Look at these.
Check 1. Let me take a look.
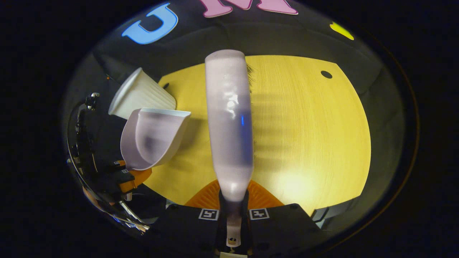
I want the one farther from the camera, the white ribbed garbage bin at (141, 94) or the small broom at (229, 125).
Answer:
The white ribbed garbage bin
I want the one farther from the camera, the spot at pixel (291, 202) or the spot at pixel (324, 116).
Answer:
The spot at pixel (324, 116)
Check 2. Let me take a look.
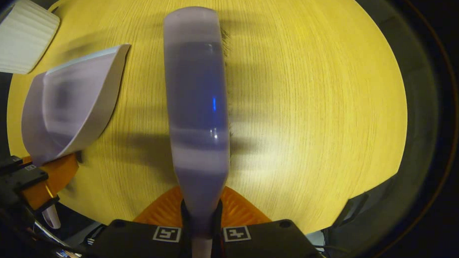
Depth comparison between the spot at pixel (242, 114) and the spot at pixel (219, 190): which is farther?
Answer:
The spot at pixel (242, 114)
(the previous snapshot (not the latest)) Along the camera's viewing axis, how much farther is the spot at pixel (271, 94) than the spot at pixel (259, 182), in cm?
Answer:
6.0 centimeters
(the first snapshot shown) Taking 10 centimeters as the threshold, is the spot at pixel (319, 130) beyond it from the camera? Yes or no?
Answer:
Yes
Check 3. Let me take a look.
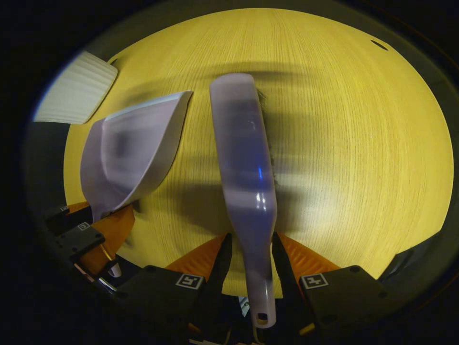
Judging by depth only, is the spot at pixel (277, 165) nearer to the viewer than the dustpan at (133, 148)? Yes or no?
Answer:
Yes
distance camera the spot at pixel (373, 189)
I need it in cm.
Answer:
11.5 centimeters
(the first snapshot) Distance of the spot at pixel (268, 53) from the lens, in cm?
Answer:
38.6 centimeters
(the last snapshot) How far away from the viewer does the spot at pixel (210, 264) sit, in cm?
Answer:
8.8 centimeters
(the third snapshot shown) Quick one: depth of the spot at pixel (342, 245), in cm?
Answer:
12.7 centimeters
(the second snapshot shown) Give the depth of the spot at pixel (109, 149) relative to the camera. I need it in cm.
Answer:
14.8 centimeters
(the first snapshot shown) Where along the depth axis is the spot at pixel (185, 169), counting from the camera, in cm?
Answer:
31.3 centimeters
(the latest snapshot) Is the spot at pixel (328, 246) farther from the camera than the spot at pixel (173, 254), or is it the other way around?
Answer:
The spot at pixel (173, 254)
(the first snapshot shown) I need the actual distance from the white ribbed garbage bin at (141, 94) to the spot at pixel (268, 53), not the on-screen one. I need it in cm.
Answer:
53.6 centimeters
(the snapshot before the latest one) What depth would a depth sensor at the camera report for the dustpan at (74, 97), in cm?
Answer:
13.1 centimeters
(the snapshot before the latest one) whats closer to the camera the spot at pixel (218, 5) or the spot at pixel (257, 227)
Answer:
The spot at pixel (257, 227)
